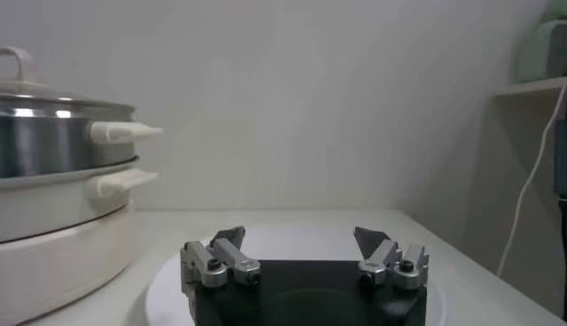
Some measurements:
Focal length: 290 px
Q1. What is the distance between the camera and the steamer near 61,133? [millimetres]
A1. 300 mm.

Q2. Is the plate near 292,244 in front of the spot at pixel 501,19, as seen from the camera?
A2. Yes.

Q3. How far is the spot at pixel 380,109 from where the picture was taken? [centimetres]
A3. 70.0 cm.

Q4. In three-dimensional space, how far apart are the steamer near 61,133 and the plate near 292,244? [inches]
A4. 13.9 in.

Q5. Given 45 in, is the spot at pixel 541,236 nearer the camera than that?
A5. Yes.

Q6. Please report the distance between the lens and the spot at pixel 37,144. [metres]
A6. 0.283 m.

